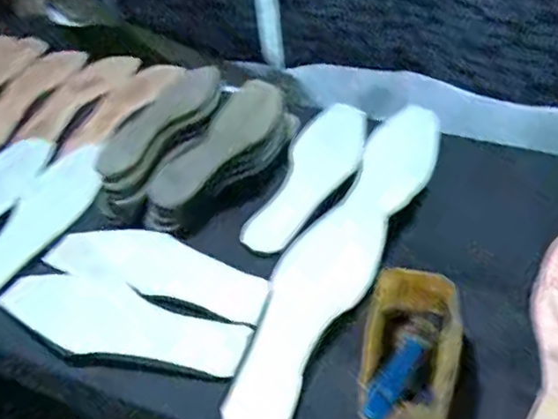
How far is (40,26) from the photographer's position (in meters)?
1.200

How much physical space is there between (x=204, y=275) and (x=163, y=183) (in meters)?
0.154

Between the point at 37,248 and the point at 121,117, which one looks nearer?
the point at 37,248

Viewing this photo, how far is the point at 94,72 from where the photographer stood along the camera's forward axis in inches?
36.09

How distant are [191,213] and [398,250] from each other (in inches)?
9.28

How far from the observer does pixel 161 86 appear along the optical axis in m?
0.837

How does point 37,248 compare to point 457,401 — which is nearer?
point 457,401

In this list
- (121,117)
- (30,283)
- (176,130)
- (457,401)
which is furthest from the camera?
(121,117)

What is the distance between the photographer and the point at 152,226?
25.50 inches

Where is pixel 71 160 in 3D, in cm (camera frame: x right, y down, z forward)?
(-27.4, -6.5, 77.3)

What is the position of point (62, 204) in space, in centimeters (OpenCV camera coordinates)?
(-26.2, -0.7, 71.1)

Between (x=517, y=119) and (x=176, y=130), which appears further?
(x=517, y=119)

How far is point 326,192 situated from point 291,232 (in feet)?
0.245

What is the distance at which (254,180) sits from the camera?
717 millimetres

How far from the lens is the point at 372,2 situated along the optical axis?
0.919 metres

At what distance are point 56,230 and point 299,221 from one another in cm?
28.7

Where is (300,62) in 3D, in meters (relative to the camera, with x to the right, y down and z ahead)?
(0.038, -0.265, 1.019)

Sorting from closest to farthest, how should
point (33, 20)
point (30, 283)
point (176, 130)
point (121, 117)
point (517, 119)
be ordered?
point (30, 283), point (176, 130), point (121, 117), point (517, 119), point (33, 20)

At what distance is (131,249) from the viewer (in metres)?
0.635

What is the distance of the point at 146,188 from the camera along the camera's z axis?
68.8cm

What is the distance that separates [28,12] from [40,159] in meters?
0.541

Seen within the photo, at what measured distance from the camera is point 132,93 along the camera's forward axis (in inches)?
33.45

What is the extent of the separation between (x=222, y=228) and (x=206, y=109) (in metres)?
0.175
